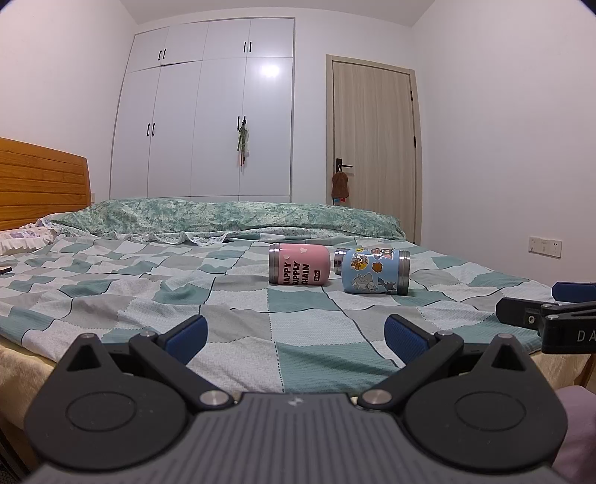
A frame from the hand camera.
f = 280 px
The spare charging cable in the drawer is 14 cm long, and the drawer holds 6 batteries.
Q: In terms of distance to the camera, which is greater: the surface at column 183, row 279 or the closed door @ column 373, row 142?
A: the closed door @ column 373, row 142
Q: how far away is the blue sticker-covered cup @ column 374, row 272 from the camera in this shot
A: 0.44 metres
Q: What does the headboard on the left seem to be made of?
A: The headboard seems to be made of wood.
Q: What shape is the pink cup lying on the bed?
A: Roughly a cylinder
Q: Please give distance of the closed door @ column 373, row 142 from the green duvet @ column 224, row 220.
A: 1.74 metres
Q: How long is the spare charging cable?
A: The spare charging cable is 14 cm long.
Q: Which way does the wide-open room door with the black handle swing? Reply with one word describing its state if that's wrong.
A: Closed
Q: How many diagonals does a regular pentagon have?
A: A regular pentagon has five diagonals.
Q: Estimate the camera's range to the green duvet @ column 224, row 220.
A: 1.15 metres
